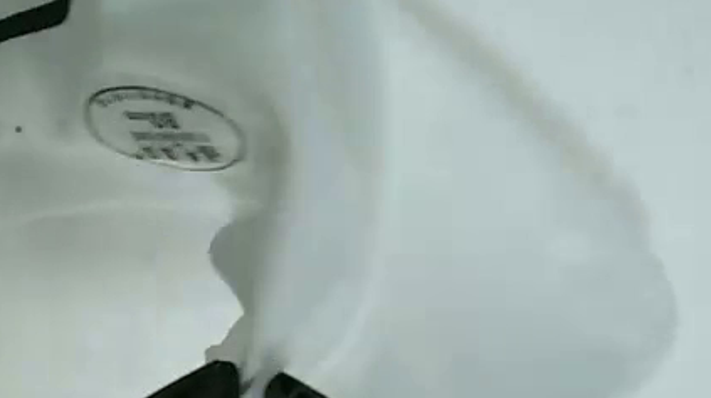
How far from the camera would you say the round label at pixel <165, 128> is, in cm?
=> 17.4 cm
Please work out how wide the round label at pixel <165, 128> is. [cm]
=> 1.7 cm
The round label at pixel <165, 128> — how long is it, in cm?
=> 3.6 cm
